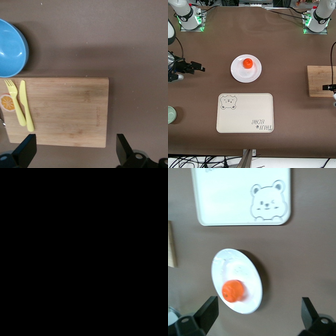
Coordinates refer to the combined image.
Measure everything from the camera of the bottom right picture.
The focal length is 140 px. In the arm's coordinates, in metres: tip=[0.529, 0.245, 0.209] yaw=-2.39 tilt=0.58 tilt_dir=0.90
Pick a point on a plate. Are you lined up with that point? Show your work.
Plate: pixel (237, 274)
Spot straight below the gripper: (314, 257)
Gap right in the picture ≈ -0.258 m
Gap up in the picture ≈ -0.092 m
Picture right, in the arm's axes = (cos(yaw), sin(yaw)) = (cos(-2.39), sin(-2.39)) = (-0.731, -0.683)
Picture up, in the arm's axes = (-sin(yaw), cos(yaw)) = (0.683, -0.731)
Move = gap right × picture right + gap up × picture up = -0.258 × (-0.731, -0.683) + (-0.092) × (0.683, -0.731) = (0.126, 0.243) m
Goal = tip + move = (0.529, 0.245) + (0.126, 0.243) = (0.655, 0.488) m
Length of the move = √(0.126² + 0.243²) = 0.274 m
Lined up (within 0.02 m)? 0.274 ≥ 0.02, so no
